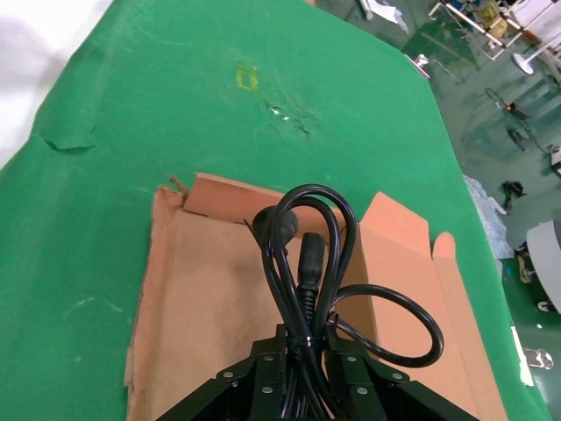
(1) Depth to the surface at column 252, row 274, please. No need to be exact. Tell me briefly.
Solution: Somewhere near 34cm.
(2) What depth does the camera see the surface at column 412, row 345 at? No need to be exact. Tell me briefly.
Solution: The surface at column 412, row 345 sits about 35cm away.
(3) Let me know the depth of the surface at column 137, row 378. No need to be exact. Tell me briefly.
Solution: That's 22cm.
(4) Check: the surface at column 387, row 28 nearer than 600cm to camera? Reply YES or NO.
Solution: YES
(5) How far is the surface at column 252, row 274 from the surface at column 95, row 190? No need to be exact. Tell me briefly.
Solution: Looks like 16cm.
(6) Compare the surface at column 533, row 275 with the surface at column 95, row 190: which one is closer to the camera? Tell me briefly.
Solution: That would be the surface at column 95, row 190.
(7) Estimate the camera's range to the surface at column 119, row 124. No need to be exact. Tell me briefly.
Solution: Roughly 35cm.
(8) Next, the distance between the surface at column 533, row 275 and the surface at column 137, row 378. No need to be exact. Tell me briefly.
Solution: Just about 235cm.
